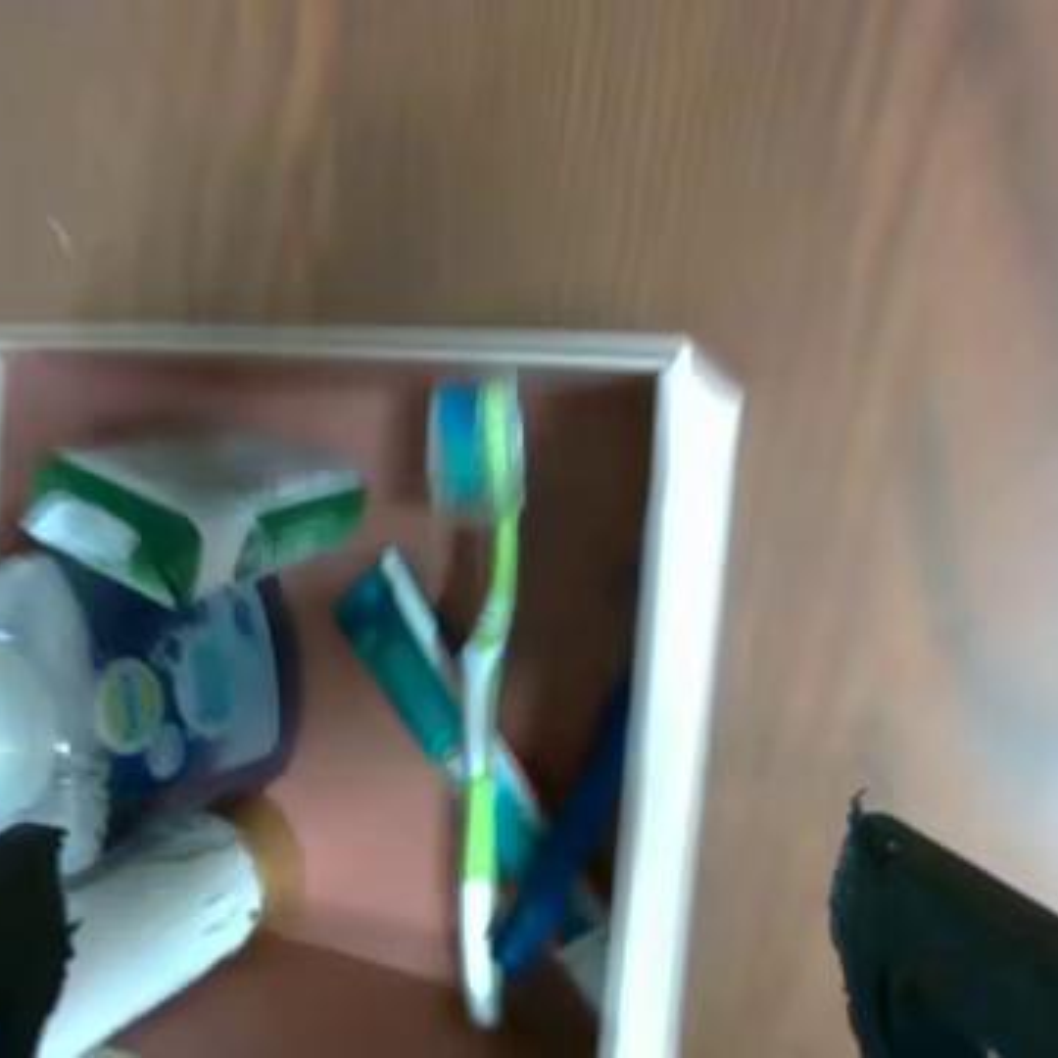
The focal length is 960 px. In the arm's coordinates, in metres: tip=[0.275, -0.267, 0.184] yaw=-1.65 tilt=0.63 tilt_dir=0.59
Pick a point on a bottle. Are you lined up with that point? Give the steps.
Bottle: at (92, 709)
Spot straight below the gripper: (642, 711)
Error right in the picture ≈ -0.130 m
Error up in the picture ≈ -0.007 m
Picture right, in the arm's axes = (cos(yaw), sin(yaw)) = (cos(-1.65), sin(-1.65)) = (-0.079, -0.997)
Picture up, in the arm's axes = (-sin(yaw), cos(yaw)) = (0.997, -0.079)
Move = error right · picture right + error up · picture up = -0.130 · (-0.079, -0.997) + (-0.007) · (0.997, -0.079) = (0.003, 0.130) m
Goal = tip + move = (0.275, -0.267) + (0.003, 0.130) = (0.278, -0.137) m
Distance to move = √(0.003² + 0.130²) = 0.130 m
Lined up (within 0.02 m)? 0.130 ≥ 0.02, so no
